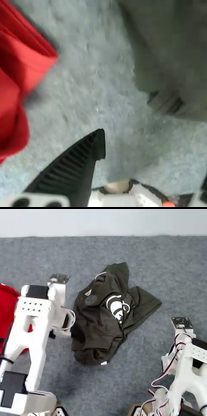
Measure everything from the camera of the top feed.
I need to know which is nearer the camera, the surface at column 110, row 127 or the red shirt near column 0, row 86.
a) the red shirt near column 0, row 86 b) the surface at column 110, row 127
a)
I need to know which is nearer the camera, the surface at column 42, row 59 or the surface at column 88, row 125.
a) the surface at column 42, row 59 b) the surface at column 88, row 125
a)
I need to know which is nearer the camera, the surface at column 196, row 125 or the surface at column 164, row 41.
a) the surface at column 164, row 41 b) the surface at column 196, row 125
a)
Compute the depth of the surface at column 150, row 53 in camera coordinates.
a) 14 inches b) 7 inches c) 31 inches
b)
